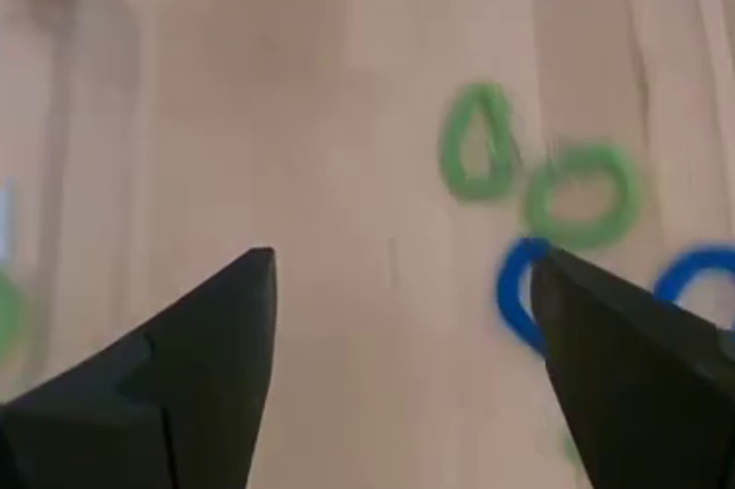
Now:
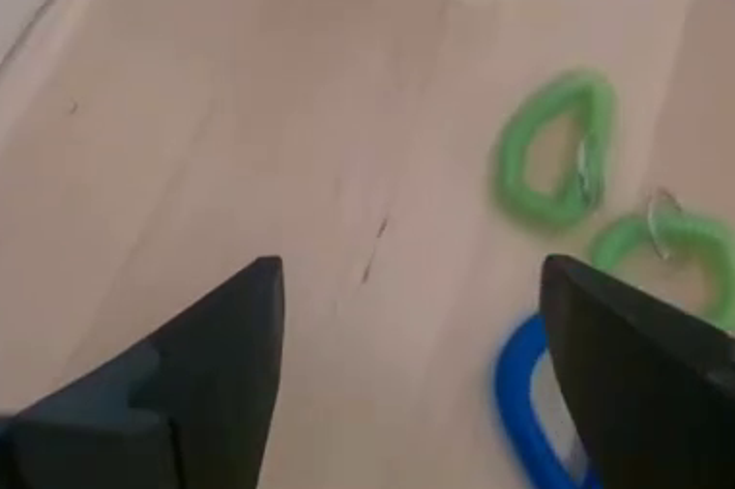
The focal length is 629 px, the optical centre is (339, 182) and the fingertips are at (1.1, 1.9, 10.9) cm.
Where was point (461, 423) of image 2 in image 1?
[474, 328]
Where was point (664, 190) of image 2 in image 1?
[561, 134]
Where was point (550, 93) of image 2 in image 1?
[460, 106]
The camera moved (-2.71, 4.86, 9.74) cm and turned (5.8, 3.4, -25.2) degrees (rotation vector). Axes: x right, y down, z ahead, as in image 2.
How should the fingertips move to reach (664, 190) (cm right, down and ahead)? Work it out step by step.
Same point in image 1: (561, 134)
Lens distortion: small
With the camera's turn undone = (561, 134) rotated by (-5.8, -3.4, 25.2) degrees = (508, 286)
Parallax in x = 508 - 664 = -156 px
Pixels from centre = 508 - 339 = 169 px
Depth = (focal length * move right - pixels from centre * move ahead) / parallax = (629 * (-2.71) - 169 * 9.74) / (-156) = (-1704.59 - 1646.06) / (-156) = -3350.65 / (-156) = 21.5 cm
Right of the camera = (x - centre x) * depth / focal length = (664 - 339) * 21.5 / 629 = 11.1 cm
Down from the camera = (y - centre y) * depth / focal length = (190 - 182) * 21.5 / 629 = 0.3 cm
Offset = (right, down, depth) - fingertips = (11.1, 0.3, 21.5) - (1.1, 1.9, 10.9) = (10.0, -1.6, 10.6) cm
Would closing now pinch that exact spot? no
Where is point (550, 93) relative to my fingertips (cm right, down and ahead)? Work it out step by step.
Same point in image 1: (460, 106)
Lens distortion: small
With the camera's turn undone = (460, 106) rotated by (-5.8, -3.4, 25.2) degrees = (429, 218)
Parallax in y = 218 - 93 = 125 px
Pixels from centre = 218 - 182 = 36 px
Depth = (focal length * move down - pixels from centre * move ahead) / parallax = (629 * 4.86 - 36 * 9.74) / 125 = (3056.94 - 350.64) / 125 = 2706.3 / 125 = 21.7 cm
Right of the camera = (x - centre x) * depth / focal length = (550 - 339) * 21.7 / 629 = 7.3 cm
Down from the camera = (y - centre y) * depth / focal length = (93 - 182) * 21.7 / 629 = -3.1 cm
Offset = (right, down, depth) - fingertips = (7.3, -3.1, 21.7) - (1.1, 1.9, 10.9) = (6.2, -5.0, 10.8) cm
Would closing now pinch that exact spot? no
